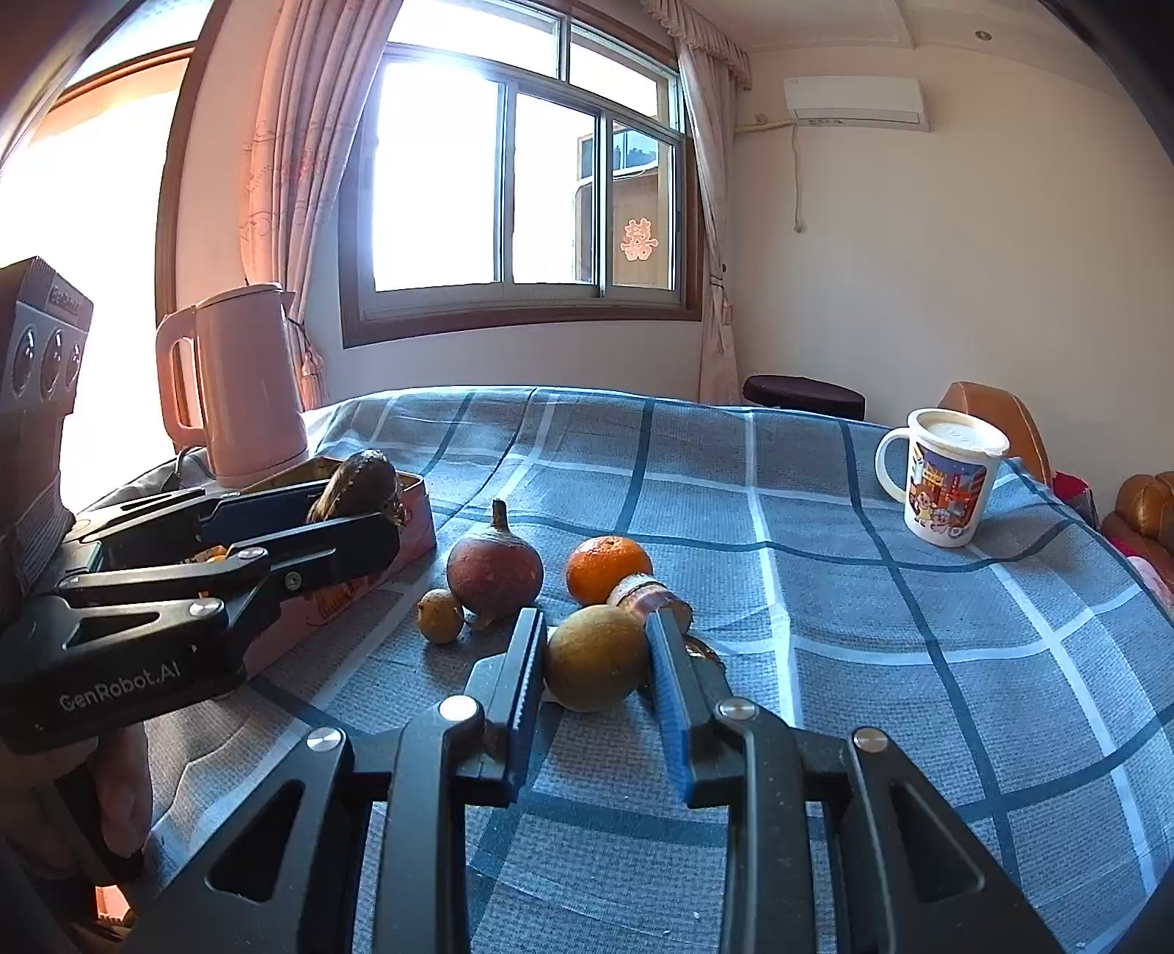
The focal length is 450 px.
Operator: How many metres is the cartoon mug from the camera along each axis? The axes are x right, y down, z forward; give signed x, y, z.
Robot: (0.275, -0.040, 0.257)
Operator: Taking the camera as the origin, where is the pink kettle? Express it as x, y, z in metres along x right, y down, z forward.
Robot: (-0.389, -0.087, 0.400)
